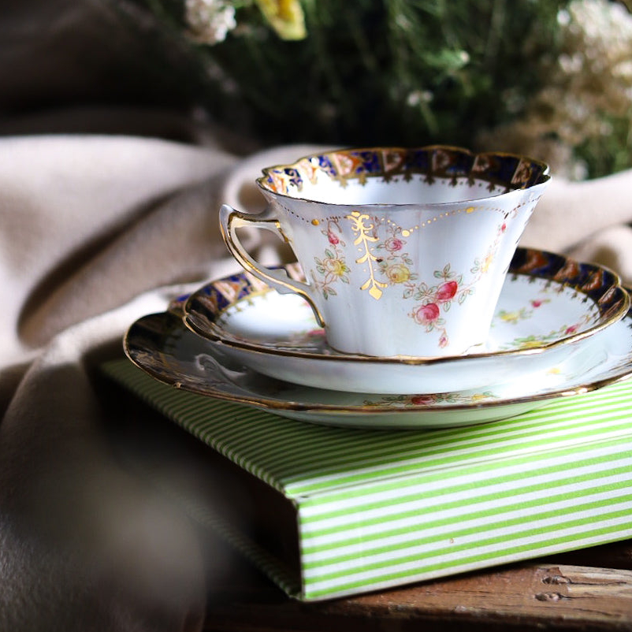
How far does the camera sit from the teacup?
484 mm.
What's the distance to the stacked saucer and plate from the camera position?
490 mm.
